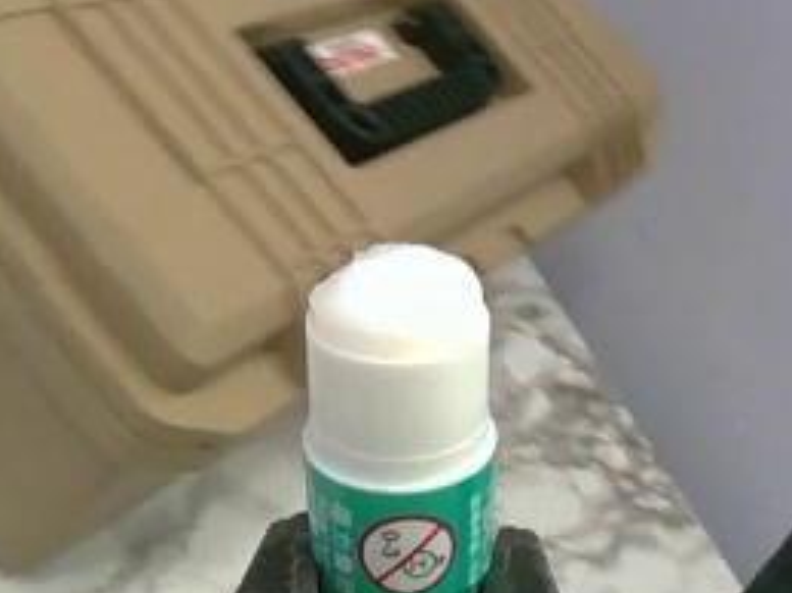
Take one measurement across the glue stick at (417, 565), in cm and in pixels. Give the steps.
Actual size ≈ 1.7 cm
Opposite edges: (319, 565), (487, 565)
Size in the image = 487 − 319 = 168 px
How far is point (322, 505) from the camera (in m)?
0.119
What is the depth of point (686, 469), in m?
0.932
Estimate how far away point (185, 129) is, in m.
0.452
